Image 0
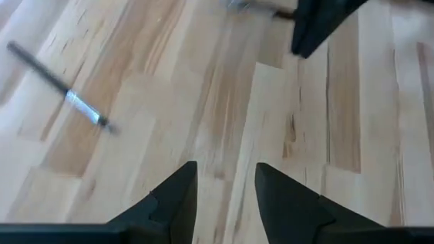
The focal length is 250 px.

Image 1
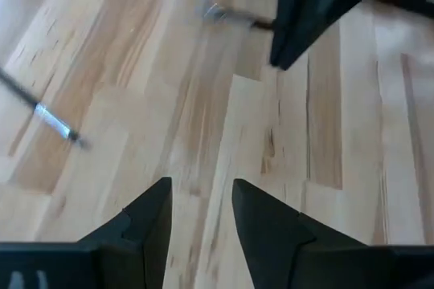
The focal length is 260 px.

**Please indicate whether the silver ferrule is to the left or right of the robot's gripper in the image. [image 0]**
Left

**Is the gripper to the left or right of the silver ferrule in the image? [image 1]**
Right

